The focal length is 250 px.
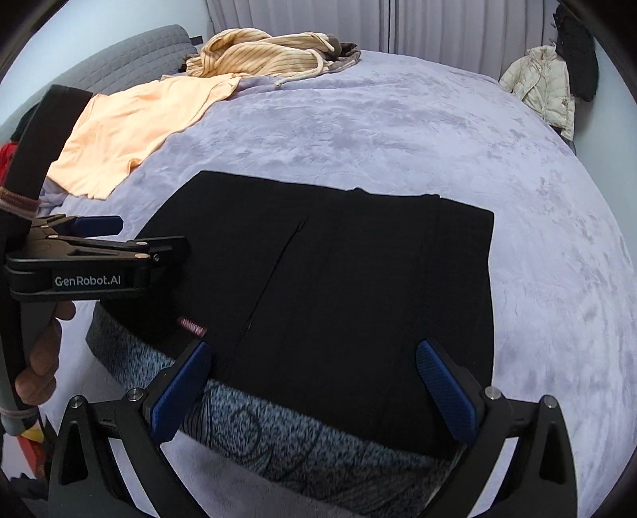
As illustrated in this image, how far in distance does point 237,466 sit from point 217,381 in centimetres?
7.2

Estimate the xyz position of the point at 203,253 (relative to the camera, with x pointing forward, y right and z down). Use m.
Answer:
(0.150, -0.071, -0.012)

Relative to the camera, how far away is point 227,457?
8.8cm

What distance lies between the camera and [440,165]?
0.25 metres

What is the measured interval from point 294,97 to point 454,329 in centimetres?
51.4

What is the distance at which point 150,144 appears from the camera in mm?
417

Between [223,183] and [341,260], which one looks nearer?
[341,260]

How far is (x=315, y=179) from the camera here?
0.836 feet

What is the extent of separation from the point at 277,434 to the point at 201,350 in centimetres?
5.1

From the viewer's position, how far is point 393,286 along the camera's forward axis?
0.390 feet

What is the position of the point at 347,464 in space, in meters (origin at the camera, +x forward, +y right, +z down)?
(0.077, 0.015, 0.080)

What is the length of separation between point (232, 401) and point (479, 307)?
13.2cm

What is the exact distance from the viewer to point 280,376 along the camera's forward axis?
0.10m

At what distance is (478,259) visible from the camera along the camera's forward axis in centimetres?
11.9

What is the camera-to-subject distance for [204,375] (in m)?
0.10

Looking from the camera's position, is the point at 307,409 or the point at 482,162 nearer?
the point at 307,409

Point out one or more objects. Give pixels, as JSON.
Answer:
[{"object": "grey quilted headboard", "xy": [131, 59]}]

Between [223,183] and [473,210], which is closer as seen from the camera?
[473,210]
